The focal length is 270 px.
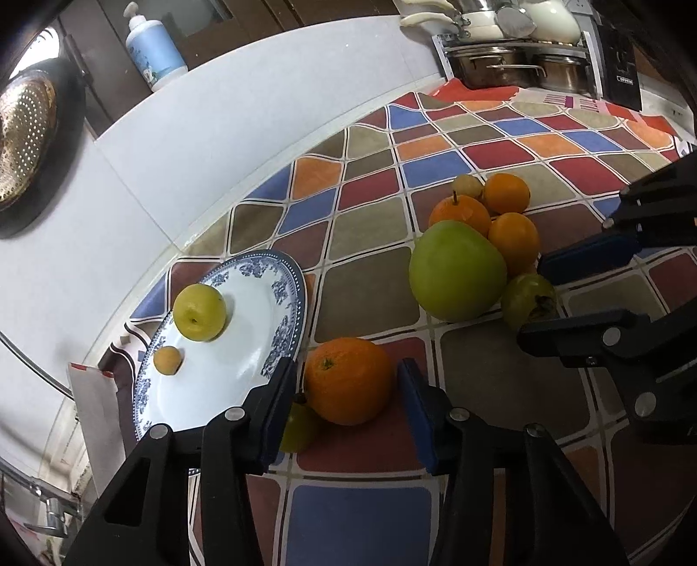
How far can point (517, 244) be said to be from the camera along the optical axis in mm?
119

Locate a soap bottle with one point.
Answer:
(155, 48)

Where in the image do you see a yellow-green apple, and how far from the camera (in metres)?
[199, 311], 0.192 metres

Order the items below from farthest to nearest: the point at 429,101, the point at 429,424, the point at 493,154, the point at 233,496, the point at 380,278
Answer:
the point at 429,101 → the point at 493,154 → the point at 380,278 → the point at 429,424 → the point at 233,496

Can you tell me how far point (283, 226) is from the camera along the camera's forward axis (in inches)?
11.95

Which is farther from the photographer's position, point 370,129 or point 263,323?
point 370,129

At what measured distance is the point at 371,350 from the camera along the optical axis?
0.378 ft

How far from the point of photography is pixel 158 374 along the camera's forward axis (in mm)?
214

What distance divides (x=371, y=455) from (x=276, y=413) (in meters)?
0.056

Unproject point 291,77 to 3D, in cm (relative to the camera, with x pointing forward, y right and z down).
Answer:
(30.4, -8.3, -33.5)

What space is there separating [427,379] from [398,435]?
31 millimetres

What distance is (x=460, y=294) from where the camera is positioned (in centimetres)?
10.7

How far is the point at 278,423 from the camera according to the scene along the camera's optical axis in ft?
0.271

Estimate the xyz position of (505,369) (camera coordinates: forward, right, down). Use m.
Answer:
(0.106, 0.076, 0.035)

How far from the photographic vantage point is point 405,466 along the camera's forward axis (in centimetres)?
9.8

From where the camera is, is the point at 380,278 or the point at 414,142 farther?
the point at 414,142

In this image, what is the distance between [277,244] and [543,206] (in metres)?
0.256

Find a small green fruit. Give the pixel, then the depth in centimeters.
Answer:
(301,427), 11.3 centimeters

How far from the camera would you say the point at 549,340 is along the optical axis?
3.23 inches

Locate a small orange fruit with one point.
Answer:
[167, 359]

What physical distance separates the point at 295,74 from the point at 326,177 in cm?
19.1

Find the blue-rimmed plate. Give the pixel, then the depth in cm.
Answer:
(244, 362), 17.9 cm
